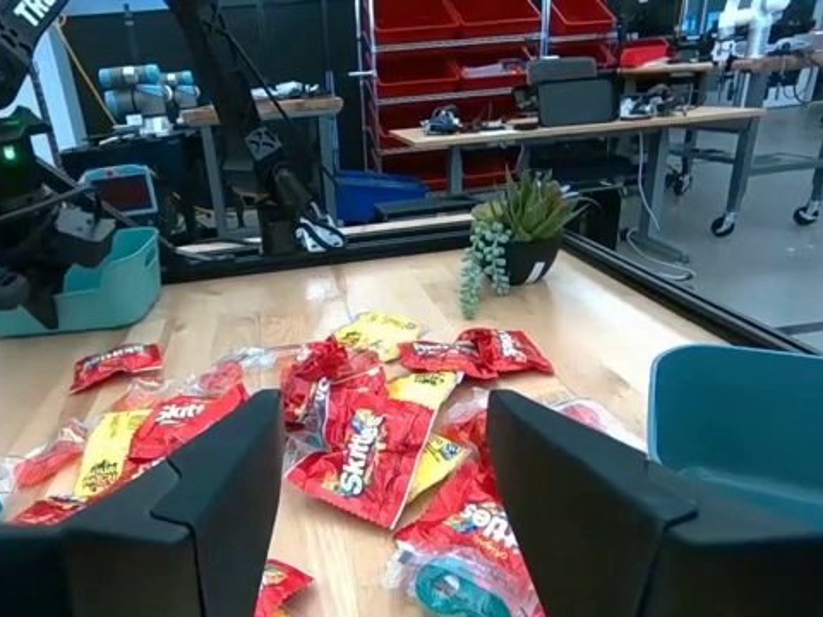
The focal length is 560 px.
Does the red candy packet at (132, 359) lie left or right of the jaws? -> Left.
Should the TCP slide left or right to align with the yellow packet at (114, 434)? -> Left.
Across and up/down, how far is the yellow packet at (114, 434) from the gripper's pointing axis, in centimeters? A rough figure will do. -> Left 17 cm; down 16 cm.
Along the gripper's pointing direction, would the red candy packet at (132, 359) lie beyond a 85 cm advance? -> No.
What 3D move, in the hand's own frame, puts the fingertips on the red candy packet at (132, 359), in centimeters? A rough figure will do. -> Left 20 cm; down 16 cm; forward 37 cm.
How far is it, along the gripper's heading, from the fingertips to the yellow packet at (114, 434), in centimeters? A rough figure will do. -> 24 cm.
